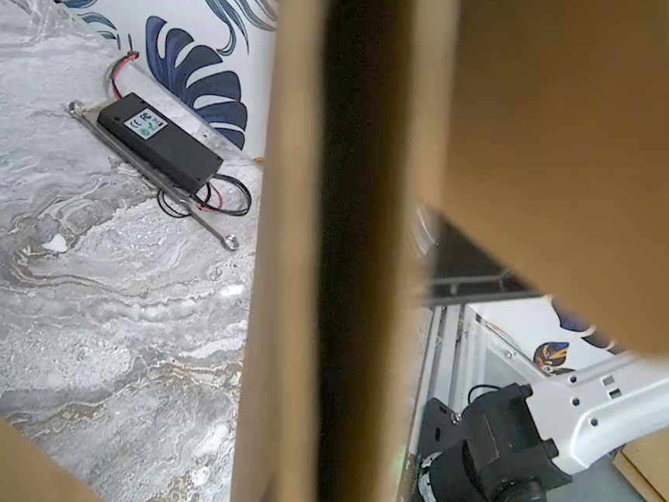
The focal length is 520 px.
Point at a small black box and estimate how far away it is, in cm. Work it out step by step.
Pixel: (138, 126)
Edges: (110, 105), (209, 179)
Size in pixels = sqrt((209 - 110)^2 + (179 - 105)^2) = 124 px
True size: about 14.0 cm
Distance = focal length * true size / size in pixels = 520 * 14.0 / 124 = 58.7 cm
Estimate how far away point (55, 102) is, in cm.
59.9
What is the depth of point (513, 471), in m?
0.44
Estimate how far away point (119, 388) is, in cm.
43.2
